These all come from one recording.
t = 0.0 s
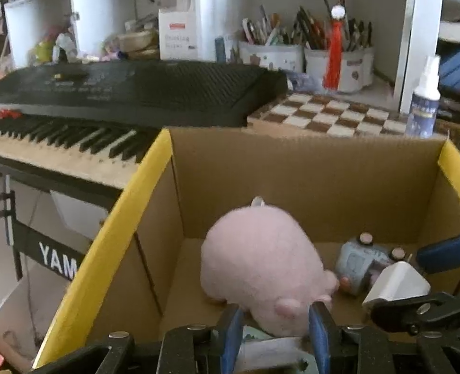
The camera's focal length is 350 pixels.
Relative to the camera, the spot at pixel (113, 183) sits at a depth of 424 mm.
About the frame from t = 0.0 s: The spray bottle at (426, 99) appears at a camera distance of 346 mm.
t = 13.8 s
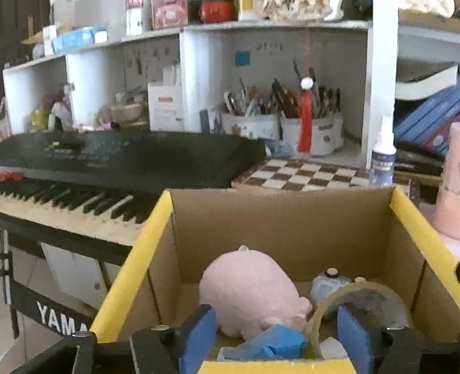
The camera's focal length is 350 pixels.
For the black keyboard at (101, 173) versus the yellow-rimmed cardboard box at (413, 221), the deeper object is the black keyboard.
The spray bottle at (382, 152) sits 436 mm from the camera.
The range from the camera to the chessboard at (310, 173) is 567 mm.
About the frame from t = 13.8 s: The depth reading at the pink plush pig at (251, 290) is 275 mm.
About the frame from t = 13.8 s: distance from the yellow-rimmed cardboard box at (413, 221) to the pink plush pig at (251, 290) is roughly 153 mm
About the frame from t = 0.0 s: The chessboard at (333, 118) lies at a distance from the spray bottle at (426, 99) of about 139 mm.
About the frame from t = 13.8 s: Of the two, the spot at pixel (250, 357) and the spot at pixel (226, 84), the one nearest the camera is the spot at pixel (250, 357).
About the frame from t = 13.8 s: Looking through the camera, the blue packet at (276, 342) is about 221 mm away.
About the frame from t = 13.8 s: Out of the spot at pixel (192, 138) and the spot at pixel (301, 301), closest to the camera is the spot at pixel (301, 301).
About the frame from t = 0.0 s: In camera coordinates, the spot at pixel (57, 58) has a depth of 952 mm.
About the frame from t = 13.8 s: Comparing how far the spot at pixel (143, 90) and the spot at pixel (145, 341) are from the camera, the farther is the spot at pixel (143, 90).
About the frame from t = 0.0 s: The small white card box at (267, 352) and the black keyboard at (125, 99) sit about 538 mm from each other.
